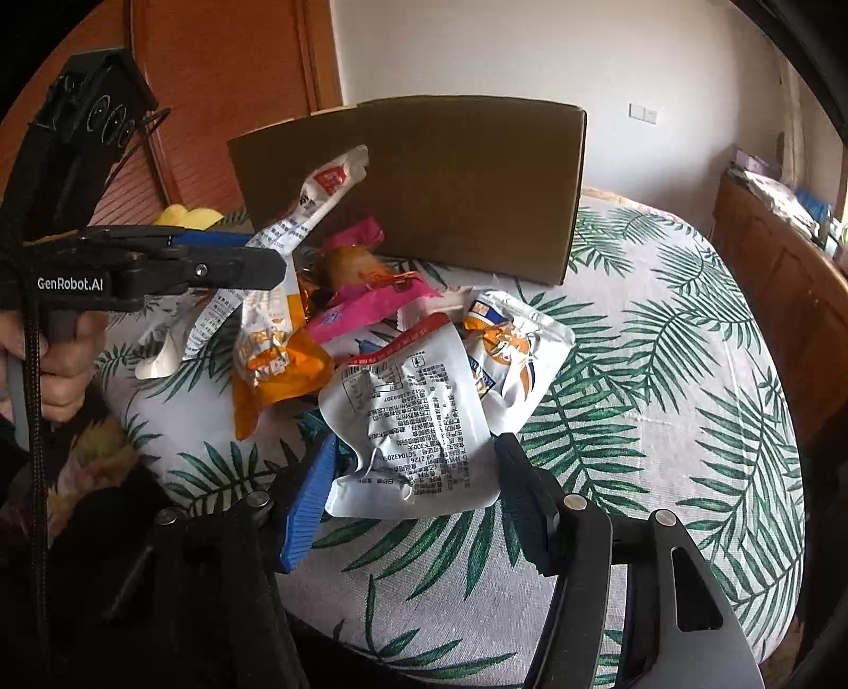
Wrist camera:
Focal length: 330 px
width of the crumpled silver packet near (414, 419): 0.05 m
